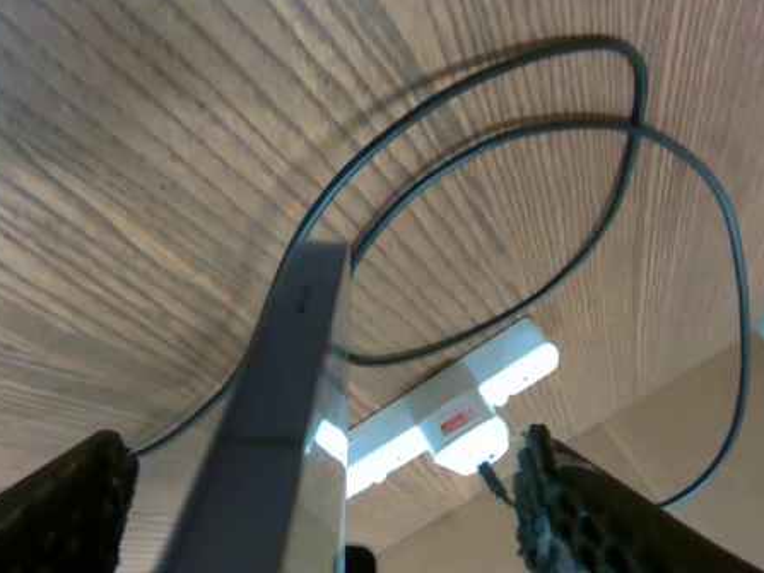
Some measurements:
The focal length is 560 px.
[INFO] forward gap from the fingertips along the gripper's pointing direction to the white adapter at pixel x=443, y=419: 20.6 cm
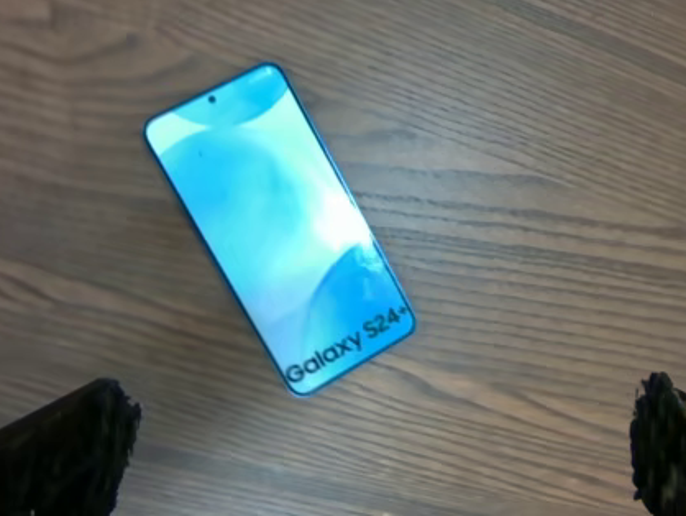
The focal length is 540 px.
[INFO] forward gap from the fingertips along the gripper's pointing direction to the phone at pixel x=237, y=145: 18.5 cm
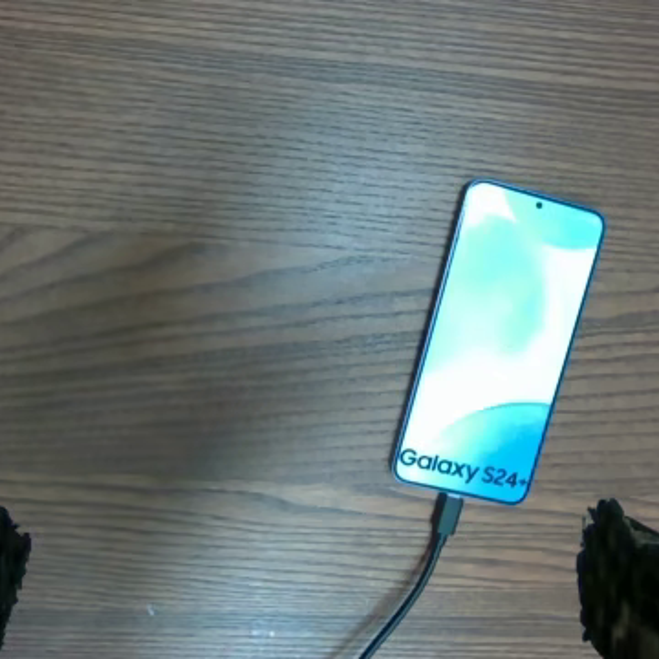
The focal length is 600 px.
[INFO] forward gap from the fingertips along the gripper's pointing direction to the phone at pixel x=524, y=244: 21.7 cm
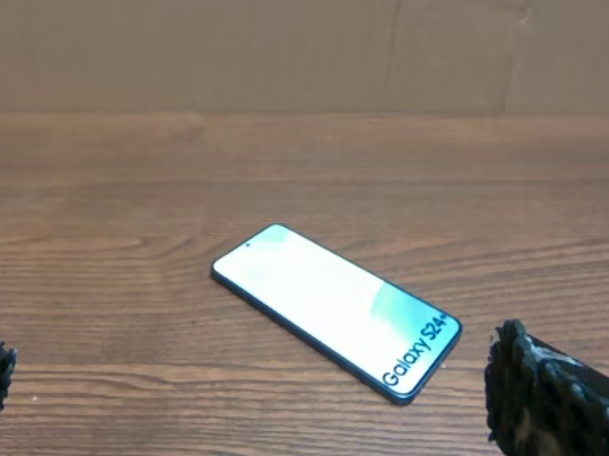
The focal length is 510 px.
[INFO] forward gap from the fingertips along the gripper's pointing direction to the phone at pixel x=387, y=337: 16.5 cm
